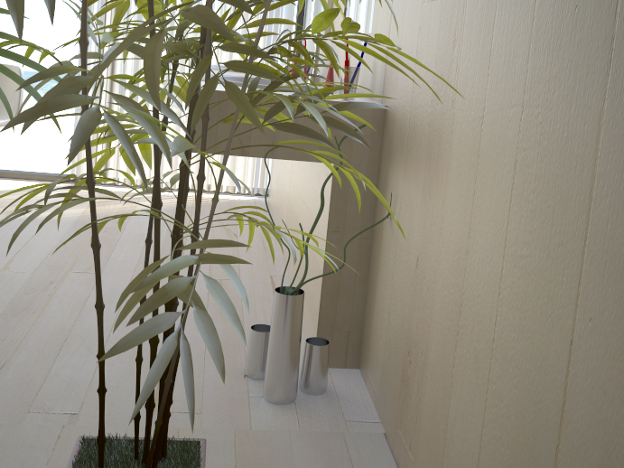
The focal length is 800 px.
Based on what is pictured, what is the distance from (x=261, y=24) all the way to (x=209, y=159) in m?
3.76

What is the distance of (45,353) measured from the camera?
2307mm

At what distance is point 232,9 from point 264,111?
3551 mm

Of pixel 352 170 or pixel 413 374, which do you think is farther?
pixel 413 374

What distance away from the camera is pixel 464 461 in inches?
55.9

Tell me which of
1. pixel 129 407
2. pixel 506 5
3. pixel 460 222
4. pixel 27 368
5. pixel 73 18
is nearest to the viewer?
pixel 506 5

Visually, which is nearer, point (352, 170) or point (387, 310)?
point (352, 170)

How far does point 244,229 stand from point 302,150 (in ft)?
9.33

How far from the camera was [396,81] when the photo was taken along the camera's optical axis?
2.11m

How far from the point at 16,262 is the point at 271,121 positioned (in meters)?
1.43

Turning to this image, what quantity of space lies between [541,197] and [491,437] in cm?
41

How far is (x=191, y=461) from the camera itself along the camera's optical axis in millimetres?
1292

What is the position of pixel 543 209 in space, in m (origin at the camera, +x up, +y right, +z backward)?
(0.04, 0.33, -1.13)

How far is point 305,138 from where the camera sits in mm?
2216

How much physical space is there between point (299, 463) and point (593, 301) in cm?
103

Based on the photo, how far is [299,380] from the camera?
7.47 feet

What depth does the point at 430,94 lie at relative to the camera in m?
1.77

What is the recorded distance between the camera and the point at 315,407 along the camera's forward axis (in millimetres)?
2125

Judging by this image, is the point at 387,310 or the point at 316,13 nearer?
the point at 387,310

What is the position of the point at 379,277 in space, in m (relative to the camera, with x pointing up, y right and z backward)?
(-0.12, 0.18, -2.18)

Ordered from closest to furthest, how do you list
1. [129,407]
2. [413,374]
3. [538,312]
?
[538,312], [413,374], [129,407]

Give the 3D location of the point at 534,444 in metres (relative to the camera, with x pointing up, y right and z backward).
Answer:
(-0.29, 0.31, -1.13)

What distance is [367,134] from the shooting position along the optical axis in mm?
2231
